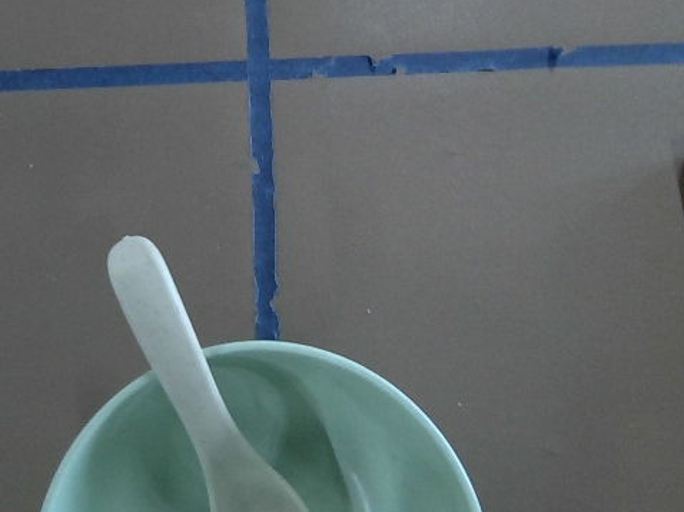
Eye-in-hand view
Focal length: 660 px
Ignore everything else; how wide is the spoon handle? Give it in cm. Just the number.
1.8

